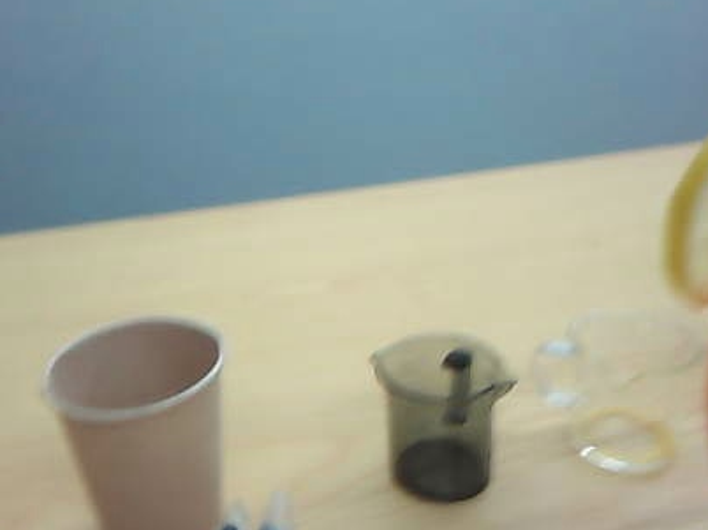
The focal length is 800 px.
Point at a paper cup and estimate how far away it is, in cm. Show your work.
Pixel: (129, 388)
Edges: (71, 444), (219, 444)
Span in the image = 219 - 71 = 148 px
True span ~ 6.0 cm
Depth = focal length * true span / span in the image = 800 * 6.0 / 148 = 32.4 cm
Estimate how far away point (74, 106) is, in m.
0.686
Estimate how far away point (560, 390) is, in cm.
45.7
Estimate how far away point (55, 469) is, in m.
0.415
